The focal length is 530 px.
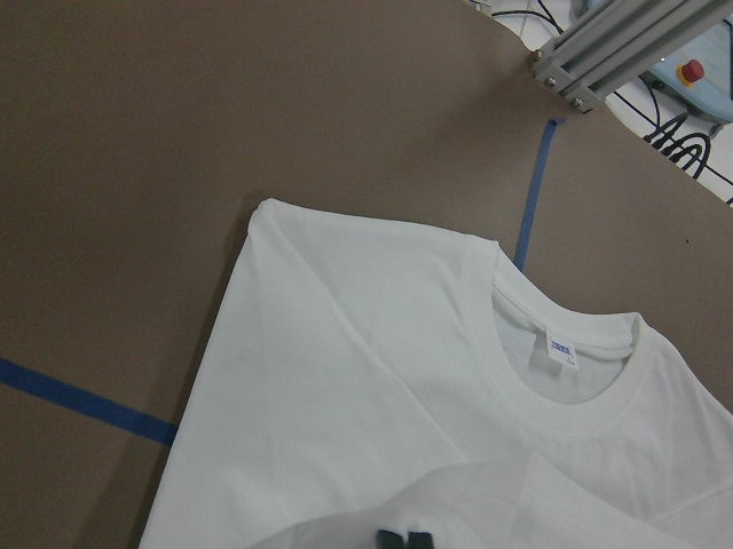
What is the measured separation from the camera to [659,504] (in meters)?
0.406

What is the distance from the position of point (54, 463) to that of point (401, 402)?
0.614 feet

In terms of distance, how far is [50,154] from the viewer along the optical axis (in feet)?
0.918

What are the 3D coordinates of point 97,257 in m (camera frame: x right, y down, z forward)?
(-0.140, -0.010, 0.277)

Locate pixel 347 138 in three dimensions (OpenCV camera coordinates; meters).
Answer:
(-0.013, -0.096, 0.368)

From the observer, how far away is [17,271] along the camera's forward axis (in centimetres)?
25.9

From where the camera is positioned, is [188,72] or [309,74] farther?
[309,74]

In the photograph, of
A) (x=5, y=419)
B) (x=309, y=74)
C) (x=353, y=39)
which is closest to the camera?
(x=5, y=419)

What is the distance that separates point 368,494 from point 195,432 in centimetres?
10.4

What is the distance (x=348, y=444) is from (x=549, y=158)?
29.8 cm

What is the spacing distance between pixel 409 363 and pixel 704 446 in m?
0.293

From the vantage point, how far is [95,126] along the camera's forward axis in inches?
11.58

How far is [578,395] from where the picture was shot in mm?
401

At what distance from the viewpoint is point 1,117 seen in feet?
0.899

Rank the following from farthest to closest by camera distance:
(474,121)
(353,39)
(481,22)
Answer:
(481,22)
(474,121)
(353,39)

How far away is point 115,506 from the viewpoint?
0.252 meters

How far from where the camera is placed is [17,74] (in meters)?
0.283

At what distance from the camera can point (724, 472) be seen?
452 mm

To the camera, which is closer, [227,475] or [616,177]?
[227,475]

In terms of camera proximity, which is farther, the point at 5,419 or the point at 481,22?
the point at 481,22

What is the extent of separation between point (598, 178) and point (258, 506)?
393mm

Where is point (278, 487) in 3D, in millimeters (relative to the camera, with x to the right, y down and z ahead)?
(-47, 113, 287)

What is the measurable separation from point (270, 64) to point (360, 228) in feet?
0.410
